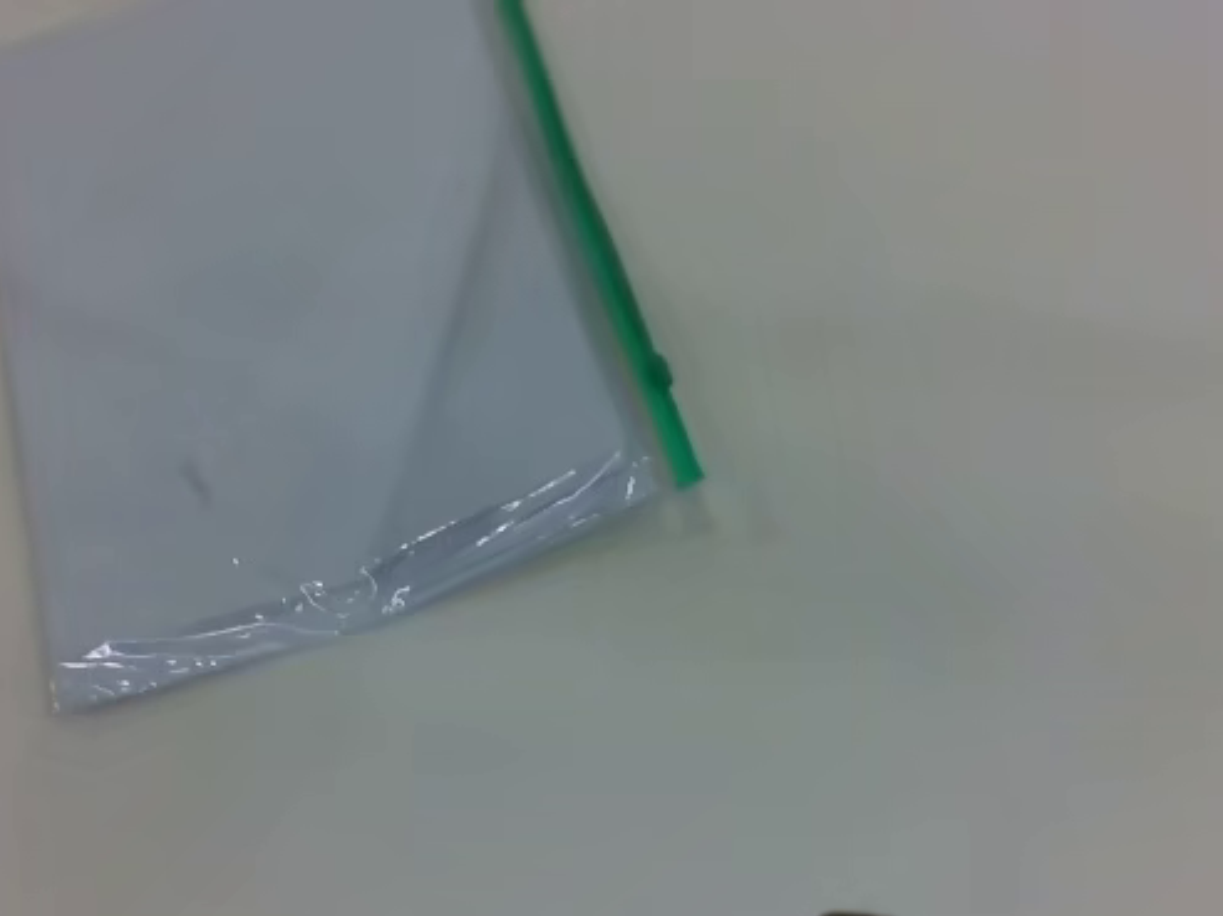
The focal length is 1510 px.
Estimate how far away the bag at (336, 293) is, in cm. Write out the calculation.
Physical size: about 23.1 cm
Endpoints: (11, 389), (601, 216)
Size in the image = sqrt((601 - 11)^2 + (389 - 216)^2) = 615 px
Distance from the camera = focal length * physical size / size in the image = 1510 * 23.1 / 615 = 56.7 cm
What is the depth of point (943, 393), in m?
0.515
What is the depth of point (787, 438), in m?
0.517
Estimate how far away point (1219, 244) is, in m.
0.522
